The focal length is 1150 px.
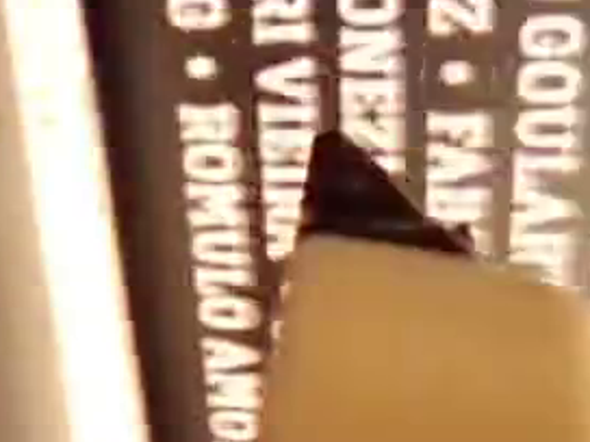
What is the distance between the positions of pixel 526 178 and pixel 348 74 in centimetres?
10.9

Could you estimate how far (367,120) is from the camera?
597mm

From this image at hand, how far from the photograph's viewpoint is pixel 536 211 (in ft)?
2.04

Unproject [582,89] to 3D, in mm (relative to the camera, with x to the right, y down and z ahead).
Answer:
(139, -64, 583)

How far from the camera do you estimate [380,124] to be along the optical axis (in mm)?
598

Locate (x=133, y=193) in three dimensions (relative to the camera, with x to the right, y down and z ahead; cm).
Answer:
(-8.9, -1.5, 63.1)

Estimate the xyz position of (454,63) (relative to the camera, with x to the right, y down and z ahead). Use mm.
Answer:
(77, -77, 577)

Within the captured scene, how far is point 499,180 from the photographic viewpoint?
61.3 cm

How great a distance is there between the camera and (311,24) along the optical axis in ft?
1.86

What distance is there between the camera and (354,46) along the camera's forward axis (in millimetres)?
574

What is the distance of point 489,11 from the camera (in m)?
0.56

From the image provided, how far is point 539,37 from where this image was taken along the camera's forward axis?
569 millimetres

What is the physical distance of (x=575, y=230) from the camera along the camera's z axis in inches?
24.73
